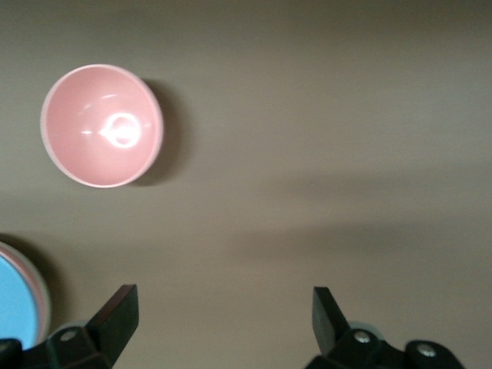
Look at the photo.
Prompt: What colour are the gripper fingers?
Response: Black

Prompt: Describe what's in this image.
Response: A wrist-camera view of a plain greyish surface with an empty pink bowl at upper left, a round item with a blue inside cut off at the left edge, and two black gripper fingers at the bottom.

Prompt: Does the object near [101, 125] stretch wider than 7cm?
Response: yes

